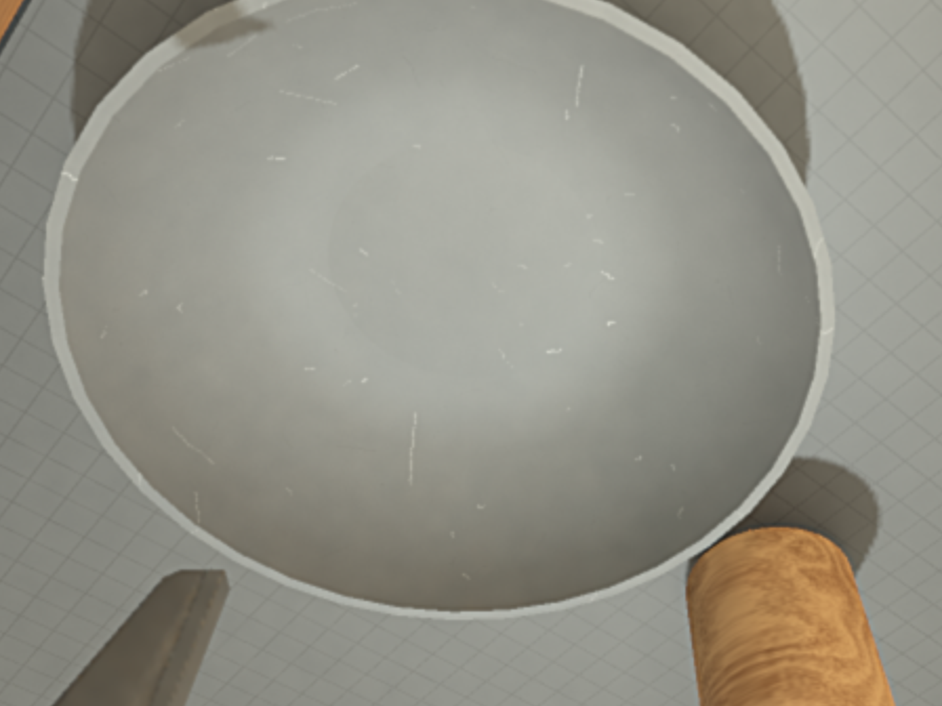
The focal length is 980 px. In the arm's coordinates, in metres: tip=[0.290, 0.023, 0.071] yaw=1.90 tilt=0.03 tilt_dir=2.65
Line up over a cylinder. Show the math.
Cylinder: pixel (793, 683)
Where the gripper would land: (595, 192)
Error right in the picture ≈ 0.050 m
Error up in the picture ≈ -0.116 m
Picture right, in the arm's axes = (cos(yaw), sin(yaw)) = (cos(1.90), sin(1.90)) = (-0.323, 0.946)
Picture up, in the arm's axes = (-sin(yaw), cos(yaw)) = (-0.946, -0.323)
Move = error right × picture right + error up × picture up = 0.050 × (-0.323, 0.946) + (-0.116) × (-0.946, -0.323) = (0.094, 0.085) m
Goal = tip + move = (0.290, 0.023) + (0.094, 0.085) = (0.384, 0.108) m
Length of the move = √(0.094² + 0.085²) = 0.127 m
Lined up before the move (within 0.02 m)? 0.127 ≥ 0.02, so no
